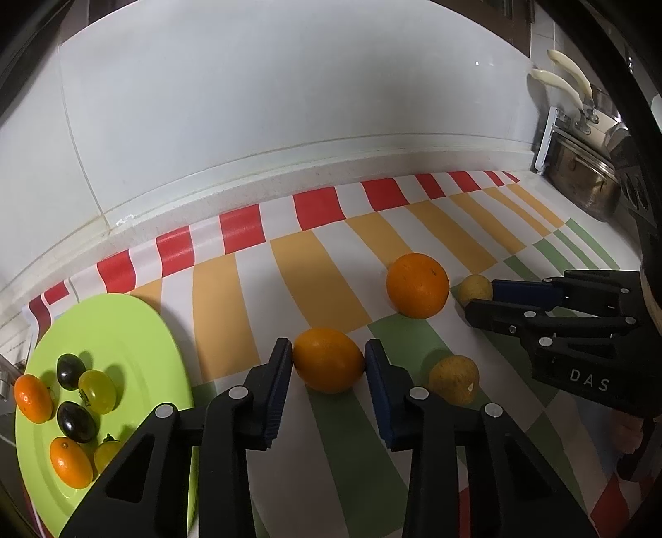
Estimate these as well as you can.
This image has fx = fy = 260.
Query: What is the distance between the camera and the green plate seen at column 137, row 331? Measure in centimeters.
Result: 13.2 centimeters
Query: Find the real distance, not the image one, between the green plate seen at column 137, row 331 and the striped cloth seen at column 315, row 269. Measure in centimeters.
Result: 13.7 centimeters
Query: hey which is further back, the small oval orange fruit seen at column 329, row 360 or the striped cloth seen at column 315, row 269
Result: the striped cloth
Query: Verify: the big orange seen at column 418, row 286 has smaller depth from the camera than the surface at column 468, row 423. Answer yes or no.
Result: no
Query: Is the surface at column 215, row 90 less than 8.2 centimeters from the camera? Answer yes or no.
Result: no
